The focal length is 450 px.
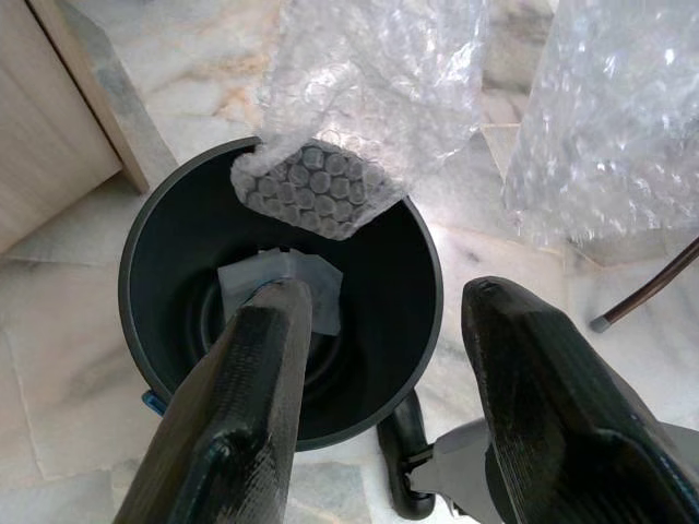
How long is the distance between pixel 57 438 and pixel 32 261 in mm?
240

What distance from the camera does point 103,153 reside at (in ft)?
1.76

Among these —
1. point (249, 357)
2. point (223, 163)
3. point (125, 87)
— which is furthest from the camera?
point (125, 87)

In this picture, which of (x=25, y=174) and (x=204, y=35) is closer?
(x=25, y=174)

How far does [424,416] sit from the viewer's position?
2.158 ft

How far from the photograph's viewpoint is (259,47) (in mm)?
789

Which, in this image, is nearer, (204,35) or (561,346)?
(561,346)

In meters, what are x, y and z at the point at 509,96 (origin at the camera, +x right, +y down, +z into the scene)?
(0.310, -0.327, 0.879)

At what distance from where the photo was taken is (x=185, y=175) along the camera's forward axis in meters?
0.38

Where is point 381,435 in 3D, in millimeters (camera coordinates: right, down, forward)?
(39, 252, 630)

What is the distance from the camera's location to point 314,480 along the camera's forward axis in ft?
1.96

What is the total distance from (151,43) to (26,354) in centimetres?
53.1

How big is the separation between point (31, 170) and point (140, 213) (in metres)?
0.20

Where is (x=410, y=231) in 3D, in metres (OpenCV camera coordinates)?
(0.056, -0.028, 0.446)

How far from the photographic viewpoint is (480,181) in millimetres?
802

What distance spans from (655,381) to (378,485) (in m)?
0.54

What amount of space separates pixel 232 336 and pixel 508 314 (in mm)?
46

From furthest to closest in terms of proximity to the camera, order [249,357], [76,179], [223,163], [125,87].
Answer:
[125,87], [76,179], [223,163], [249,357]

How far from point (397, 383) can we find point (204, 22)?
0.72m

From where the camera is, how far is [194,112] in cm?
72.3

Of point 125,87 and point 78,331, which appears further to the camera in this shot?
point 125,87

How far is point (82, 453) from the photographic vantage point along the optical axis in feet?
1.84

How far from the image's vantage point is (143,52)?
0.74 m
